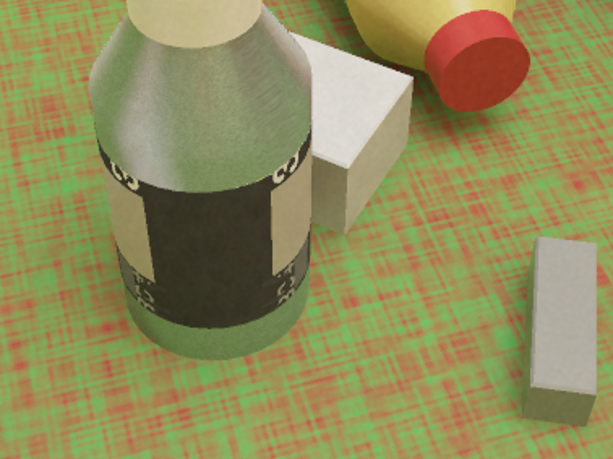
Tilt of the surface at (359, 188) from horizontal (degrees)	90°
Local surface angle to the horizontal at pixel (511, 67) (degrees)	90°
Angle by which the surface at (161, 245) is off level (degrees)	90°
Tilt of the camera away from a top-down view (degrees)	40°
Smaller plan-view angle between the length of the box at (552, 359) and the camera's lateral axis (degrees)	81°
